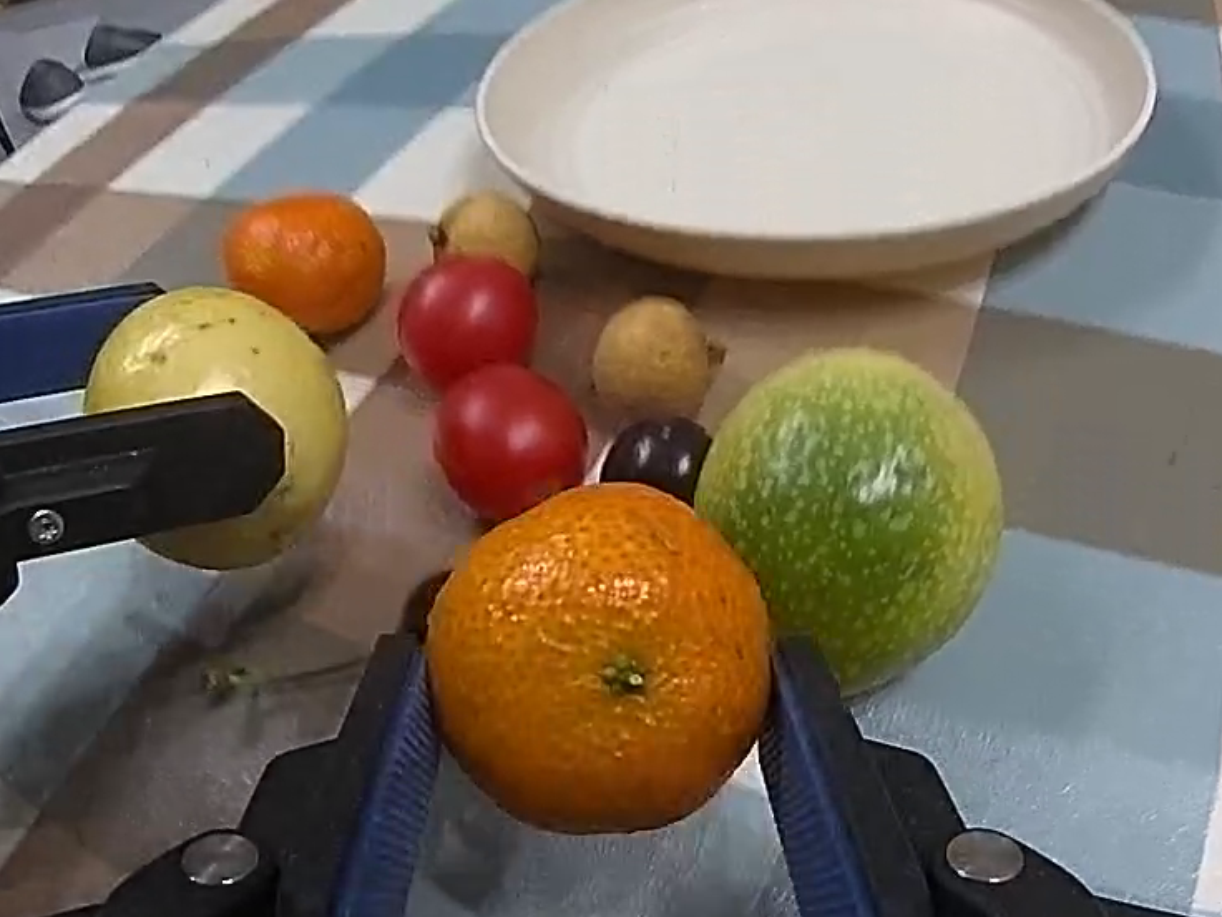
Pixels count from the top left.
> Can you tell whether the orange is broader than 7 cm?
No
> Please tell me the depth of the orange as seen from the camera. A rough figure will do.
11 cm
